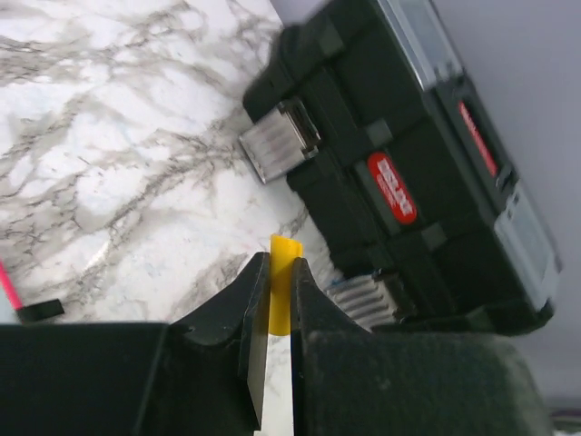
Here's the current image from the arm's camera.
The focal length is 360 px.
**Question:** More than 20 cm between the camera and the surface at (217,233)? Return JSON.
**Answer:** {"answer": true}

**Question:** More than 30 cm between the camera and the black case at (399,172)? Return JSON.
**Answer:** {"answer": true}

**Question:** More than 100 cm between the camera and the surface at (259,149)? Return JSON.
**Answer:** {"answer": false}

**Question:** More than 20 cm between the camera and the small yellow cap at (282,282)? Return JSON.
**Answer:** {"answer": false}

**Question:** More than 70 cm between the camera and the surface at (349,105)? Return JSON.
**Answer:** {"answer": false}

**Question:** More than 20 cm between the camera and the surface at (169,151)? Return JSON.
**Answer:** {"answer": true}

